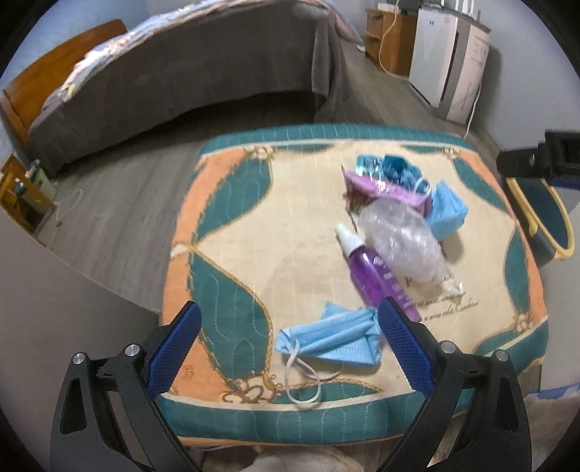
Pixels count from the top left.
Q: Range to the surface at (261, 264)? No need to be exact.
A: 227 millimeters.
Q: In this image, is the surface at (117, 196) over 1300 millimeters away from the camera? Answer yes or no.
A: No.
Q: Can you tell how far the surface at (383, 198) is from the camera? No need to be exact.
A: 207 millimeters.
Q: I want to know how far the surface at (131, 223) is from the camera. No need to be exact.
A: 579 millimeters.
Q: Which one is farther, camera-wise: the surface at (128, 309) or the surface at (440, 298)?
A: The surface at (128, 309).
Q: How far back from the lens is the surface at (373, 186)? No need to be exact.
A: 229 millimeters.
Q: How far are the surface at (131, 223) and the surface at (117, 196) from each other? No need to be exact.
A: 209 millimeters.
